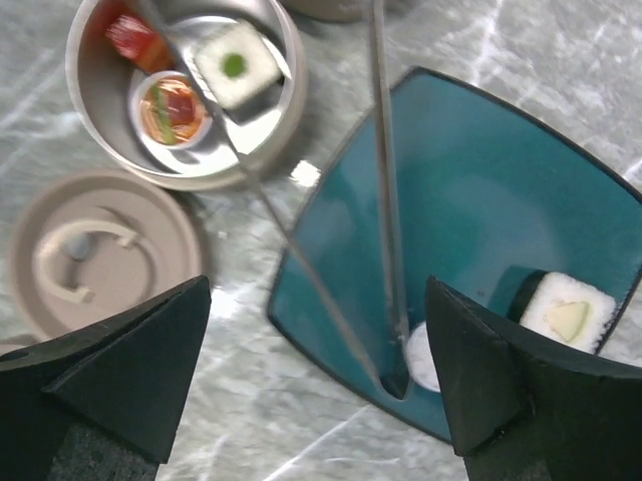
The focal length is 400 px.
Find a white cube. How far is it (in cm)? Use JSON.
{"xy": [567, 311], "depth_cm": 20.7}
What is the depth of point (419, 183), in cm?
22.8
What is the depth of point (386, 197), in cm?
22.7
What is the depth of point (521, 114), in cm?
22.2
